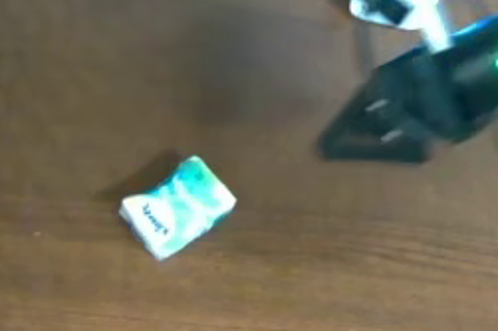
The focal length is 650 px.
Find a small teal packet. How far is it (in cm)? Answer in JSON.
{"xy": [177, 211], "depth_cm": 48.6}
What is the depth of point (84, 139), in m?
0.53
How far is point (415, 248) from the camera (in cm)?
56.2
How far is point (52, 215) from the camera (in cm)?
49.3
